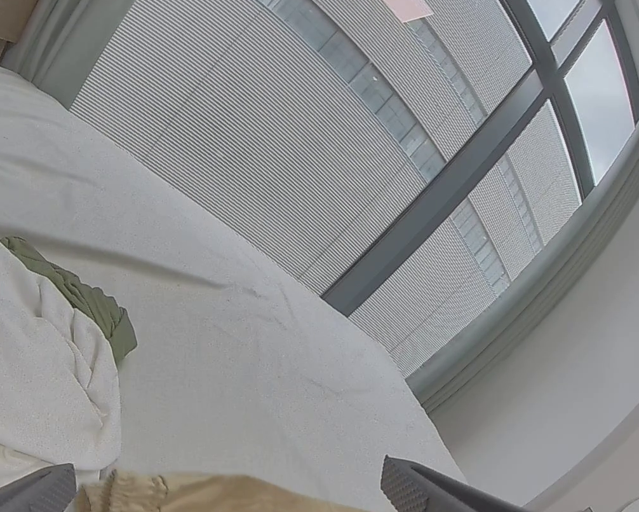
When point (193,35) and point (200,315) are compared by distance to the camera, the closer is point (200,315).
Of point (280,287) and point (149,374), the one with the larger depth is point (280,287).
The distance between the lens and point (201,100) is 1032 mm.
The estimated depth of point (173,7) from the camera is 875 mm.
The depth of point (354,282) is 1521 mm.
